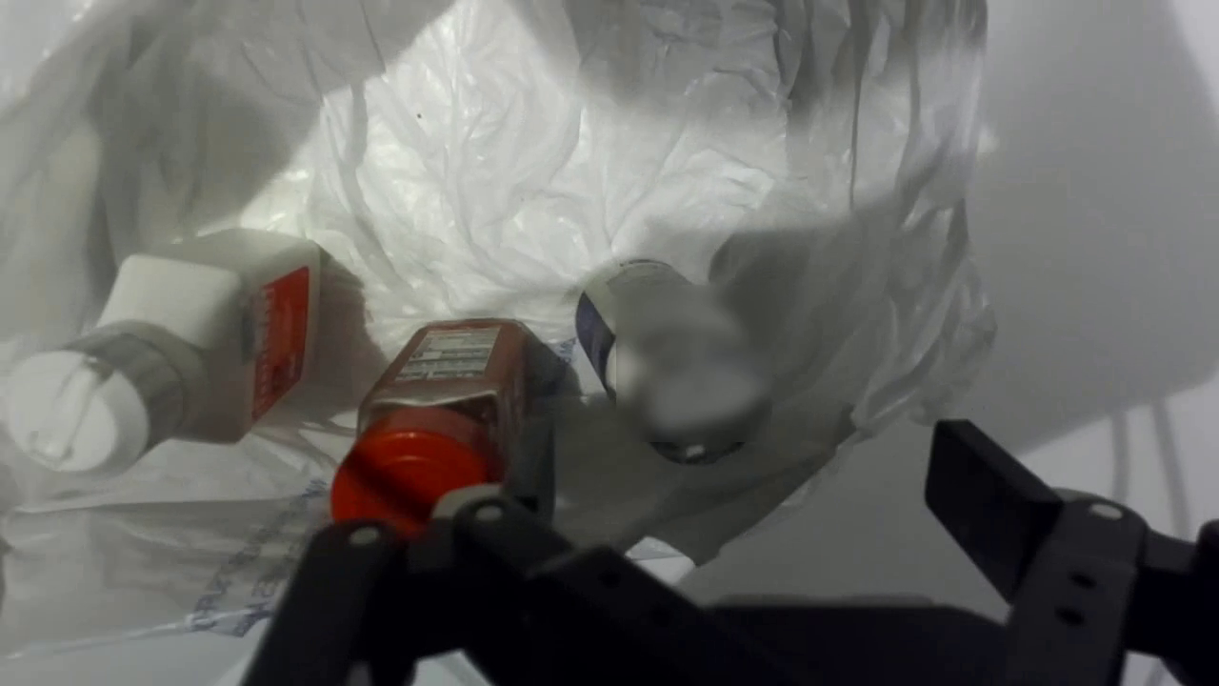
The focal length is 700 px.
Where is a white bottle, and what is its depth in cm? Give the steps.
Pixel: (192, 355)
Edges: (142, 252), (188, 438)
Apparent size = sqrt((188 - 142)**2 + (438 - 252)**2) = 192 px
True size ~ 5.5 cm
Depth = focal length * true size / apparent size = 700 * 5.5 / 192 = 20.1 cm
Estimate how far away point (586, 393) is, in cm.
27.6
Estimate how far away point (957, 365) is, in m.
0.20
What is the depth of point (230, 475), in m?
0.26
